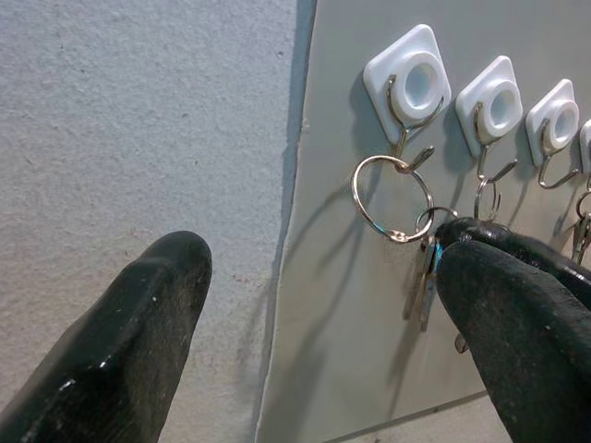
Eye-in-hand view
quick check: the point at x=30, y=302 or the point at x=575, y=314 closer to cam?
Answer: the point at x=575, y=314
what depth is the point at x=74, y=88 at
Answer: 12.3 centimeters
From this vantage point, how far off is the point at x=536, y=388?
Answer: 6.6 centimeters
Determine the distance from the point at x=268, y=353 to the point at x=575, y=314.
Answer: 14.6 centimeters
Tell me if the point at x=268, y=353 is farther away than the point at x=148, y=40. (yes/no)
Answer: yes
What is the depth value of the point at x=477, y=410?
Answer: 29.4 centimeters
